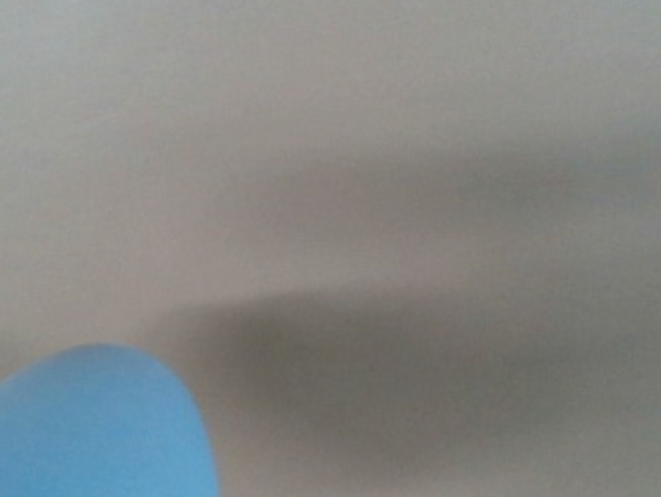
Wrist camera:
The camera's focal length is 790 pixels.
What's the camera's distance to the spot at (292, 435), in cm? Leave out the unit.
33.6

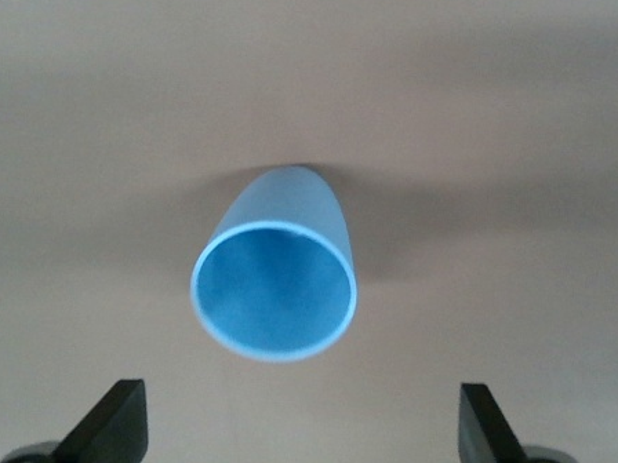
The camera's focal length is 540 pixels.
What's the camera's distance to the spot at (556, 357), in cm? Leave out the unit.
40.3

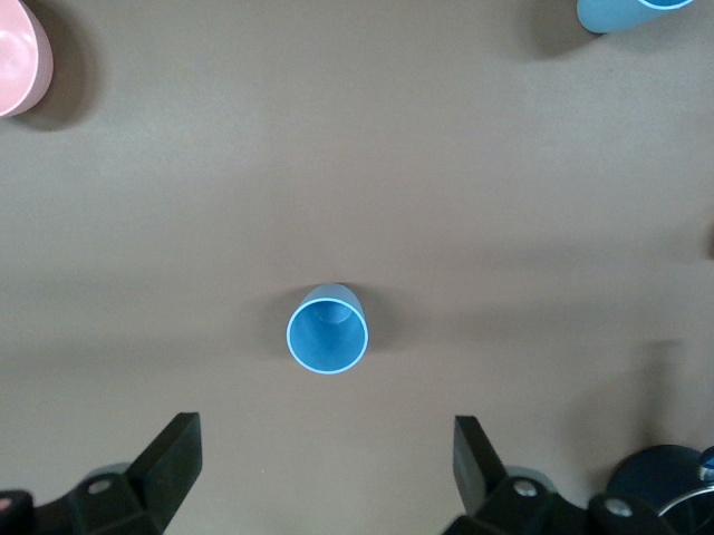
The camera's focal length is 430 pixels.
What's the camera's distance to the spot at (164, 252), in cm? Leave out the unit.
50.6

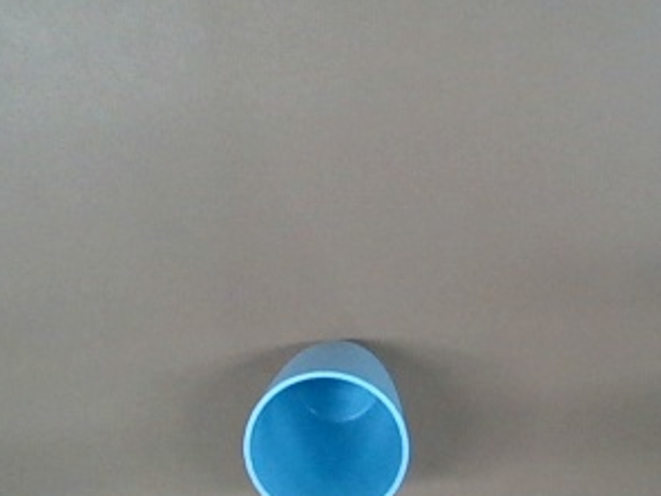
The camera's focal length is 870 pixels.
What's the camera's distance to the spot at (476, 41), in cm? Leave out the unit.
47.5

